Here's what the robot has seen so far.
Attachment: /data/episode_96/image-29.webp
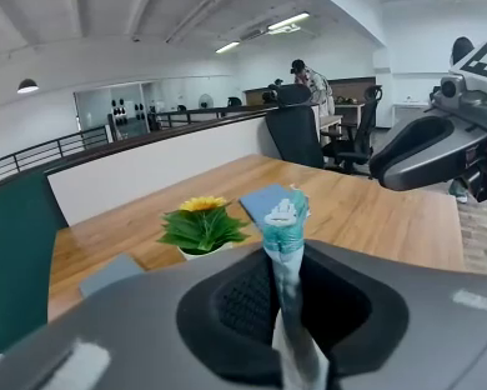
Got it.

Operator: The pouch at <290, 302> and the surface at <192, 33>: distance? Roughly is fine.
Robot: ~636 cm
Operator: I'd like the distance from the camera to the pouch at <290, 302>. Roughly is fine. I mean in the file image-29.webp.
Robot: ~10 cm
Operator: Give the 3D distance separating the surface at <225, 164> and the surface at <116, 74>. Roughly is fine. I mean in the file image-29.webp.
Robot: ~524 cm
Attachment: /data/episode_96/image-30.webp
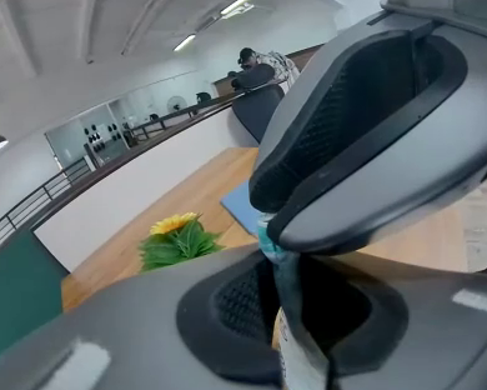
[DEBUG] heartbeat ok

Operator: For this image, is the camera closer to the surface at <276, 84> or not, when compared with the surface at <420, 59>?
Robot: no
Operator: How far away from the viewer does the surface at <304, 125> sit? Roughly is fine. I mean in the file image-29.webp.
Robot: ~117 cm
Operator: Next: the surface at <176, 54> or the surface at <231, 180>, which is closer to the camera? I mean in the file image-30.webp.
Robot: the surface at <231, 180>
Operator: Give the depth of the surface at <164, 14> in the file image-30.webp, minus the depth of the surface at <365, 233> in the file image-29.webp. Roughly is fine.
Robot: 258 cm
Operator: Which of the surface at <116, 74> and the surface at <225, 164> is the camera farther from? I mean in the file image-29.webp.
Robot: the surface at <116, 74>
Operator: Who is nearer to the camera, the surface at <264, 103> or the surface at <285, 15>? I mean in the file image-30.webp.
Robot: the surface at <264, 103>
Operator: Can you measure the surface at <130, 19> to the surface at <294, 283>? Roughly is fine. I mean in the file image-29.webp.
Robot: ~534 cm
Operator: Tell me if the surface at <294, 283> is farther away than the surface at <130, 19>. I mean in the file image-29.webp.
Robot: no
